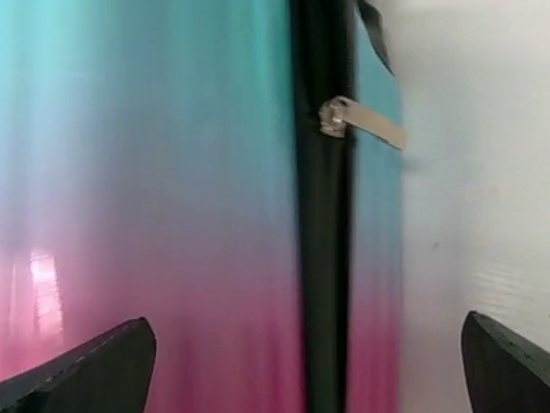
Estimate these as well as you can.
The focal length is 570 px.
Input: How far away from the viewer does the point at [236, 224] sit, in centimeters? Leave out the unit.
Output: 17.7
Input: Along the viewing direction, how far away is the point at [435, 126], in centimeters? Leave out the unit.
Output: 34.3
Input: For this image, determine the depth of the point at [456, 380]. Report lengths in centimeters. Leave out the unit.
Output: 30.2
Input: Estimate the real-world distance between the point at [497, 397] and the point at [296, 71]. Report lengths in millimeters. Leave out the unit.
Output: 134
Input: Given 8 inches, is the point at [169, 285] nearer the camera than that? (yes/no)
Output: yes
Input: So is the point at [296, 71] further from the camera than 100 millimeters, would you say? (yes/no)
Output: yes
